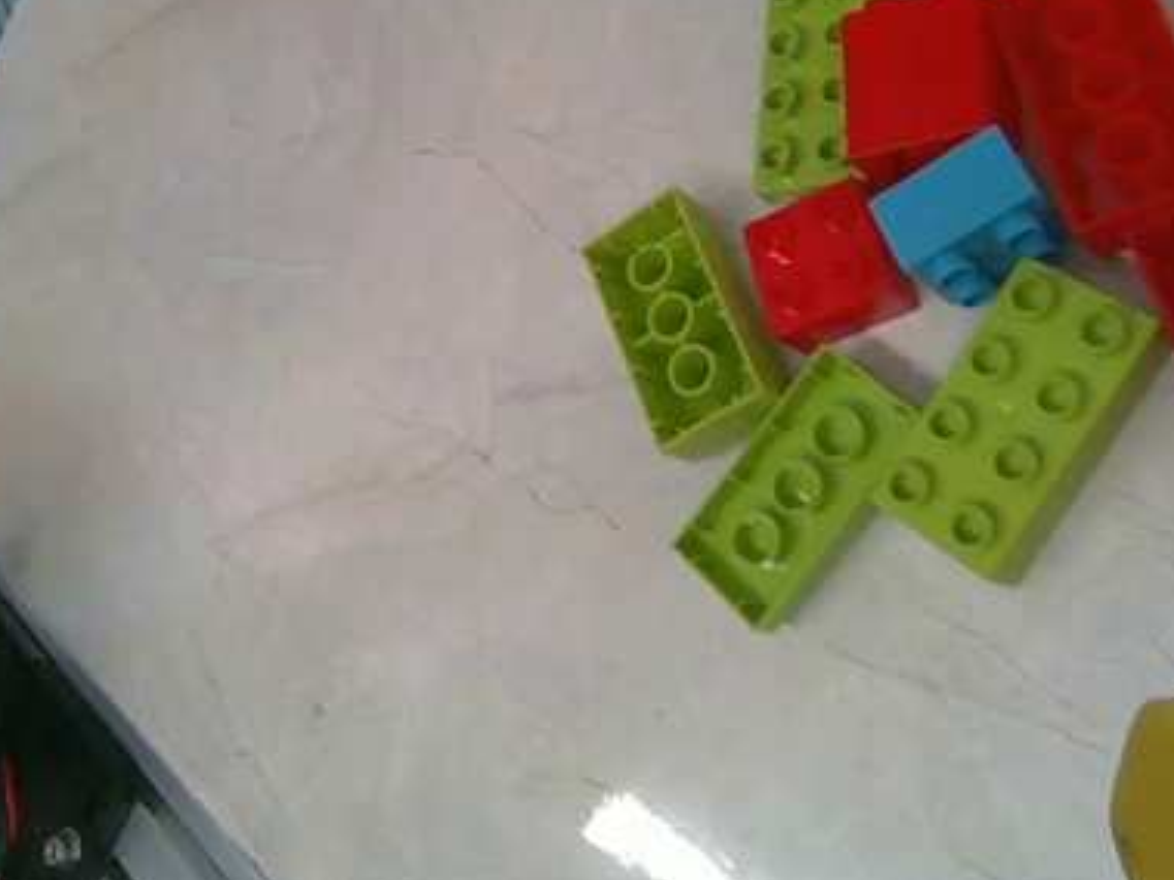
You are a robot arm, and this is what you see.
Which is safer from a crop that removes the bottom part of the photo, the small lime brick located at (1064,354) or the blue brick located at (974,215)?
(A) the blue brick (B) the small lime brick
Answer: A
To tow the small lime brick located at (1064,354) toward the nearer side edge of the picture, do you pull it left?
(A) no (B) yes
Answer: A
